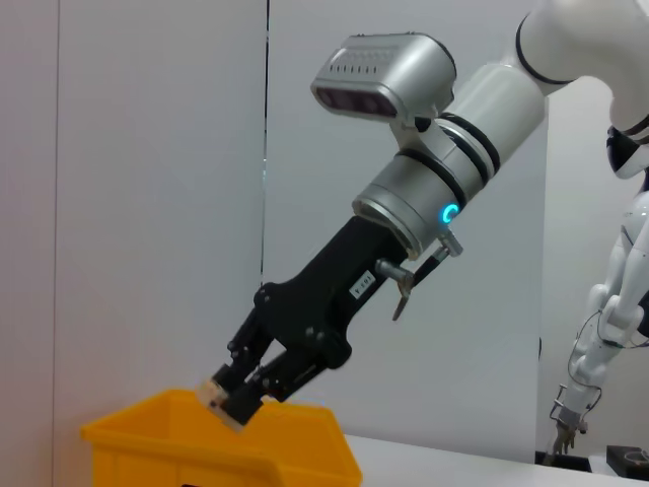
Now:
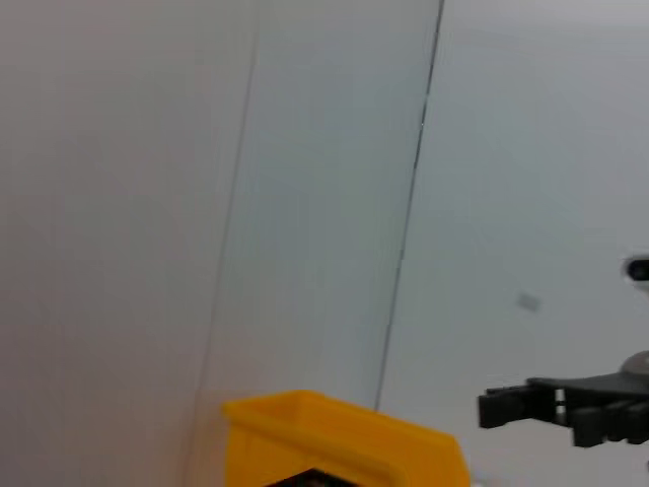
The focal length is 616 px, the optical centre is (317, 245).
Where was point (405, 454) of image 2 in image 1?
[284, 435]
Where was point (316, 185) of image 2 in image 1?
[156, 169]
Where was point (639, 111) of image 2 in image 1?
[468, 56]
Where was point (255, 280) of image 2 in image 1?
[100, 284]
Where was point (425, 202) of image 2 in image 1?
[278, 168]
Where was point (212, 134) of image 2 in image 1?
[17, 132]
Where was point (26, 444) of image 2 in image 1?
out of view
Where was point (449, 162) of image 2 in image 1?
[296, 125]
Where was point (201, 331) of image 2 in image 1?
[43, 352]
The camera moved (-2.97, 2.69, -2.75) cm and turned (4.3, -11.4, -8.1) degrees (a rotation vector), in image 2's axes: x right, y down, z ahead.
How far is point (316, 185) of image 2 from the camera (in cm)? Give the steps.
Match in image 1: (156, 169)
Lens distortion: small
Without the rotation = (156, 169) rotated by (-4.3, 11.4, 8.1) degrees = (291, 205)
Parallax in x = 291 - 316 = -25 px
Pixels from centre = 291 - 317 = -26 px
Depth = (focal length * move right - pixels from centre * move ahead) / parallax = (616 * (-2.97) - (-26) * (-2.75)) / (-25) = (-1829.52 - 71.5) / (-25) = -1901.02 / (-25) = 76.0 cm
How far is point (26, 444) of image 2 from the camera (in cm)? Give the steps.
Match in image 1: out of view, so can't triangulate
Estimated depth ~ 47.8 cm
